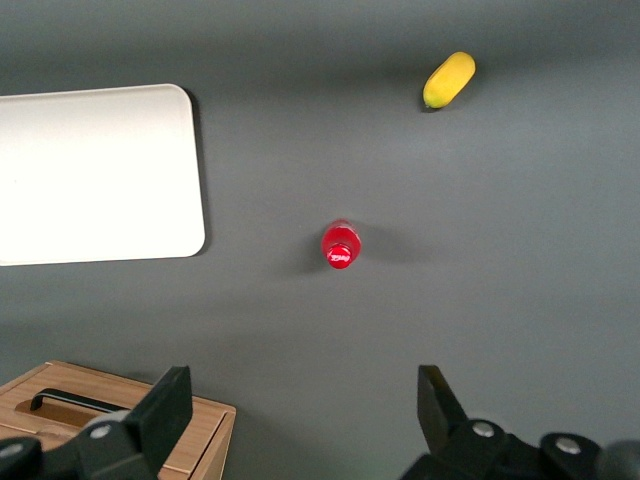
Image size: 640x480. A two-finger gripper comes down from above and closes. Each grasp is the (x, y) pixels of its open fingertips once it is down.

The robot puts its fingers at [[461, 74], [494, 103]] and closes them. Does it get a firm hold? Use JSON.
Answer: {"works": false, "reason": "finger_hits_object"}

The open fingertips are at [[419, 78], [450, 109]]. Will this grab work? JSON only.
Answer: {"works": true}

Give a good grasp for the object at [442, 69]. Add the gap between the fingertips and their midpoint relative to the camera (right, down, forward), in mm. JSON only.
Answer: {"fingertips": [[429, 68], [461, 98]], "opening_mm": 63, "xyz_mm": [174, -227, 553]}

